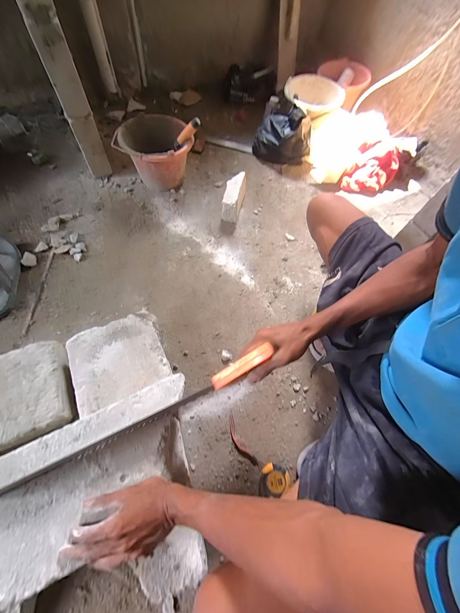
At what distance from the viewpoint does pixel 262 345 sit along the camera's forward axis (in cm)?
39.5

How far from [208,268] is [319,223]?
371 mm

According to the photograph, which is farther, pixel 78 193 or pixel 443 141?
pixel 443 141

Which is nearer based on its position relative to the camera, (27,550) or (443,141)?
(27,550)

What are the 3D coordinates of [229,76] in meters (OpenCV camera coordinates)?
(-0.003, -1.263, 1.344)

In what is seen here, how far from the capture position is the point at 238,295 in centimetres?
76.7

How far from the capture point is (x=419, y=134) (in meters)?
1.133

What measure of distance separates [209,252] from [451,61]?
1.229 m

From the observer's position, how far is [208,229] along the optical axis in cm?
88.9

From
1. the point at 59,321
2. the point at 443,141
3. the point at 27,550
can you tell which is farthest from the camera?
the point at 443,141

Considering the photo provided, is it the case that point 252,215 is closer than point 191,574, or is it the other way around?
point 191,574

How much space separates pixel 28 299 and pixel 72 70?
2.240 feet

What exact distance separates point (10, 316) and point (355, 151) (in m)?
1.383

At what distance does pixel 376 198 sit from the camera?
1040mm

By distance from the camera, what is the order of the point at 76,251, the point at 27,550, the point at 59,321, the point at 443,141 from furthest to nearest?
the point at 443,141
the point at 76,251
the point at 59,321
the point at 27,550

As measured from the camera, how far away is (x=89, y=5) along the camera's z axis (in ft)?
3.248

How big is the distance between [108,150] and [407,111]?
1384mm

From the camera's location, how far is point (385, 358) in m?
0.390

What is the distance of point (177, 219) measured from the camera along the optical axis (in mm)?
895

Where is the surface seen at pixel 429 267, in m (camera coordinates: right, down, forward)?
(0.300, -0.059, 0.368)

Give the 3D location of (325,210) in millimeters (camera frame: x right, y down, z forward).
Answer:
(223, -224, 573)

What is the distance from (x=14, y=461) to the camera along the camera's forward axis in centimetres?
41.2

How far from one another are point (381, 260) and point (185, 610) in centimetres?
76.2
